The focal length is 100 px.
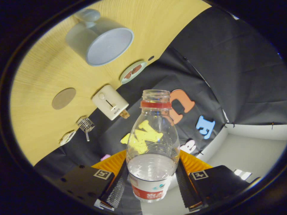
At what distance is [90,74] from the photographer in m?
0.246

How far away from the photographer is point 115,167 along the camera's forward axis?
83mm

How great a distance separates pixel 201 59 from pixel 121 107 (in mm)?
872

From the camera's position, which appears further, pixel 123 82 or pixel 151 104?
pixel 123 82

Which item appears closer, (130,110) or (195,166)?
(195,166)

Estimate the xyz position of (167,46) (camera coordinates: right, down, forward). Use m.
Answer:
(0.223, -0.700, 0.779)

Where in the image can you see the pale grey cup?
[98,40]

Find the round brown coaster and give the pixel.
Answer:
(63, 98)

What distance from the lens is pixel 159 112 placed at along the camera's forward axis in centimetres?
9.4

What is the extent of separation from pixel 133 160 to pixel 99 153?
0.930 metres

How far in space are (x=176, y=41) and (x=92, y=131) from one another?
1223 mm

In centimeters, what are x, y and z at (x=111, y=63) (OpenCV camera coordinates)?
(-10.7, -16.5, 27.9)

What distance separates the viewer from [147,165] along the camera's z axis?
0.082 metres

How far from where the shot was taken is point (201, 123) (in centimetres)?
98.1

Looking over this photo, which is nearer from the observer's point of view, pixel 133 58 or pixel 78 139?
pixel 133 58

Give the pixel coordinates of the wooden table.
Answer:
(45,89)

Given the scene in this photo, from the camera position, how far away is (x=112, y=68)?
0.320 m

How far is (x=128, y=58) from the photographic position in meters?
0.341

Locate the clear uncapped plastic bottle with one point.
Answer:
(153, 143)

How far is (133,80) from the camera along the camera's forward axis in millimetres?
769

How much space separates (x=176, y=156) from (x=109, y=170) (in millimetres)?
72
